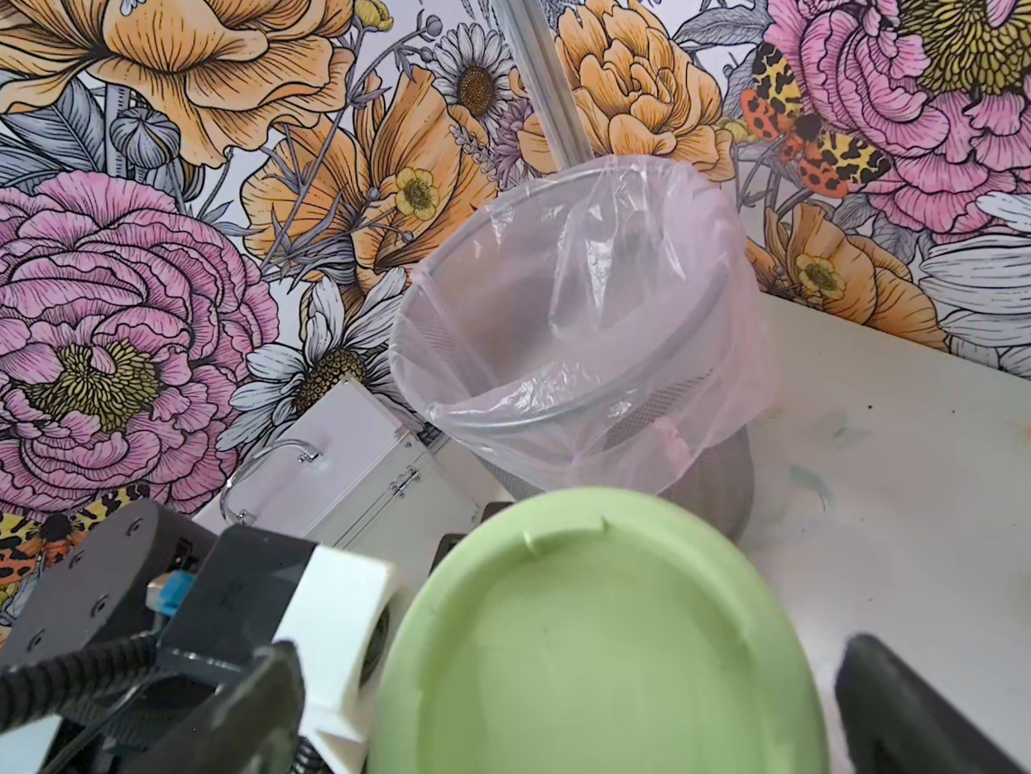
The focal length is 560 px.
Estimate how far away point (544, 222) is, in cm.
48.9
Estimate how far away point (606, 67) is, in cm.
66.8
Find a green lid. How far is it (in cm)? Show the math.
Pixel: (597, 681)
Edges: (390, 653), (803, 653)
Span in the image = 803 - 390 = 413 px
True span: about 7.7 cm
Depth = focal length * true span / span in the image = 560 * 7.7 / 413 = 10.4 cm
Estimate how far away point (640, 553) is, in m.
0.112
